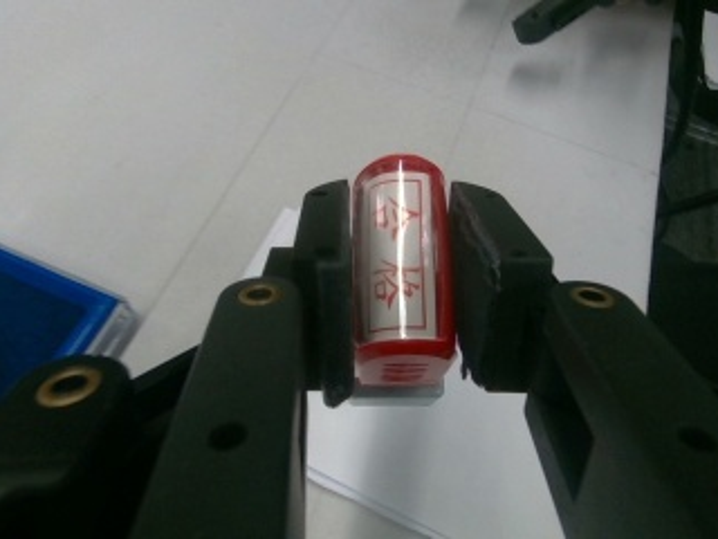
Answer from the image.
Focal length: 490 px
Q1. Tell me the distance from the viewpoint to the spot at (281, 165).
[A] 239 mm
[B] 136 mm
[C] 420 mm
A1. A

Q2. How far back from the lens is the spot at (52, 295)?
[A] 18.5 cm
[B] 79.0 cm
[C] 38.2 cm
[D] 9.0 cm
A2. A

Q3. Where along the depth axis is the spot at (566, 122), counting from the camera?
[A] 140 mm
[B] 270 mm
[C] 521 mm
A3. B

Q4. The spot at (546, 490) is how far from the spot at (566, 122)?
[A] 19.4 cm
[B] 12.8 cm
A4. A

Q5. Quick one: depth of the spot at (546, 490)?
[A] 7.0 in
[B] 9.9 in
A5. A

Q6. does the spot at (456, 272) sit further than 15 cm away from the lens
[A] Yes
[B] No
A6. B

